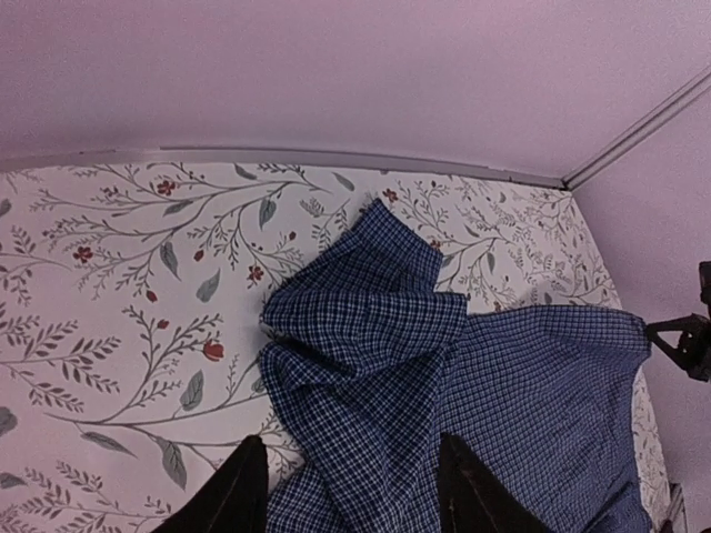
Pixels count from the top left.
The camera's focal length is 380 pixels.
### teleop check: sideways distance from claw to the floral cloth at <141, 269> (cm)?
16.3 left

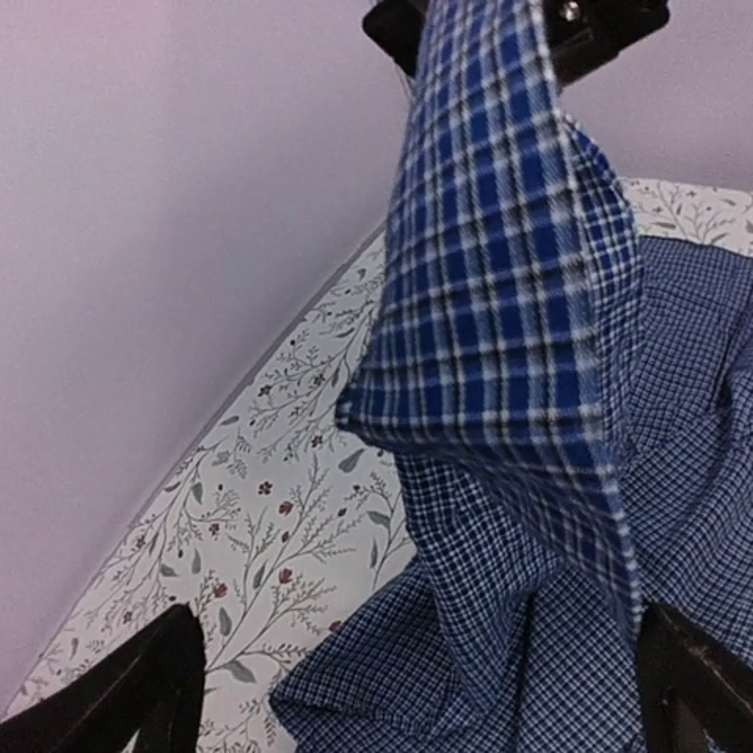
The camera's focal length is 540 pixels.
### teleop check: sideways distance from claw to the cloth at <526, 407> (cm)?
1.5 right

